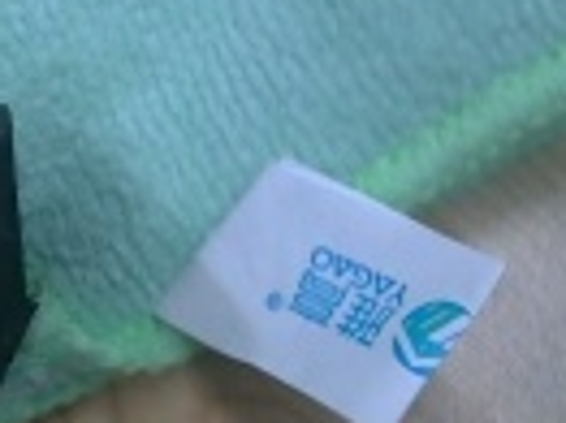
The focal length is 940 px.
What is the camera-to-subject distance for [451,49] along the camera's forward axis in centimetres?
10.8

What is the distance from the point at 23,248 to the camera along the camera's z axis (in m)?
0.089

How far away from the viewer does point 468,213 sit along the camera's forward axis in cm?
11.6

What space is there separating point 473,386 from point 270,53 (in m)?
0.045

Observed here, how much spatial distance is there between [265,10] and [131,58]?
1.7 centimetres

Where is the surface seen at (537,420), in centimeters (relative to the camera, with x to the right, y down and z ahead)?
(2.8, 2.3, 10.7)

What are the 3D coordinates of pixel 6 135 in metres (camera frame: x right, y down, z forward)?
(-0.025, -0.007, 0.084)

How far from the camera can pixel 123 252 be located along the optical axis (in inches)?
3.97

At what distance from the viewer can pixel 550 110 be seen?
0.349 feet

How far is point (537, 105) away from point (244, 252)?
0.121ft

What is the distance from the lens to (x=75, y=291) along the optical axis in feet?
0.337

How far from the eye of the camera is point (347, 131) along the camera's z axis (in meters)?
0.109

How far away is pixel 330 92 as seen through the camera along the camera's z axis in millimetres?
110

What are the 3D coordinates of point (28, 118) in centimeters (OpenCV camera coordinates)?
(-2.7, -1.0, 9.7)

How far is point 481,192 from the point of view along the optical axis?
0.117 metres

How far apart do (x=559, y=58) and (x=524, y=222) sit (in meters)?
0.021

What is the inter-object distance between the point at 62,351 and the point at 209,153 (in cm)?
2.8
